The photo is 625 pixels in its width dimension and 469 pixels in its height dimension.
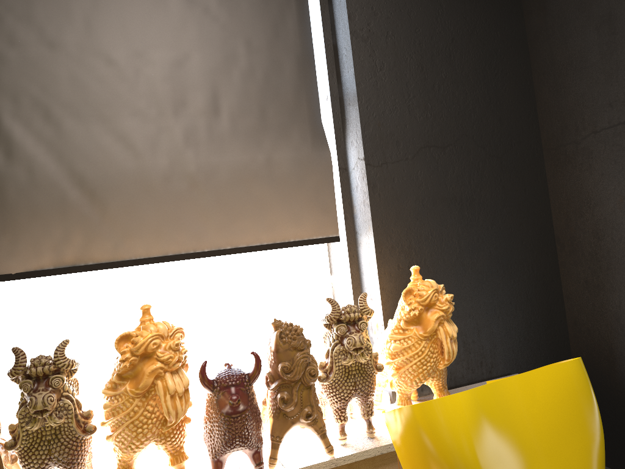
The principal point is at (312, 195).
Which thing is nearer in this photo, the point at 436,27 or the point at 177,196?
the point at 177,196

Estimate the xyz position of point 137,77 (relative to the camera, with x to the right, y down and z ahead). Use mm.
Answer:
(-819, -551, 2519)

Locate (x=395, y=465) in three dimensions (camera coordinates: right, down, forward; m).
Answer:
(0.32, 1.05, 2.10)

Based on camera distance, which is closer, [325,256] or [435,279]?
[435,279]

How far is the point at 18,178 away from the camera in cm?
228

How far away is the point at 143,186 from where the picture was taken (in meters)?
2.47

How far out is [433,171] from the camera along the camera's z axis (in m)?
2.76

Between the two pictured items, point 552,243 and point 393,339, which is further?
point 552,243

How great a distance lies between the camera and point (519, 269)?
113 inches

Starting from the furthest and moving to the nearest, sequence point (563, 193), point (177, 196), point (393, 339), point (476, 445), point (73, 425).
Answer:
point (563, 193)
point (177, 196)
point (393, 339)
point (73, 425)
point (476, 445)

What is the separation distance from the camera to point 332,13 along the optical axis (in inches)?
112

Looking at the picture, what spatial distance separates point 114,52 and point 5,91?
490 mm

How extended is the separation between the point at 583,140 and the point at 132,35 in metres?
2.29

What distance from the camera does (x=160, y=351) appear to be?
69.5 inches

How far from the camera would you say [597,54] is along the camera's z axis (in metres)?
2.64

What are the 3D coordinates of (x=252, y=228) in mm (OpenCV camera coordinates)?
(-293, 162, 2629)

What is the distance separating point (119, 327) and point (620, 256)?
246 cm

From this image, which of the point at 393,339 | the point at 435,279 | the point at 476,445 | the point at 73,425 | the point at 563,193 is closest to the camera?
the point at 476,445

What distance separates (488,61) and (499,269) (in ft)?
3.70

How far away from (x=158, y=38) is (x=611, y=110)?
2.20 m

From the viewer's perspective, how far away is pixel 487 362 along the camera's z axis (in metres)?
2.76

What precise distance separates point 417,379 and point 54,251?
63.5 inches

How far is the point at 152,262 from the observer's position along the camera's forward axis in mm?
2455
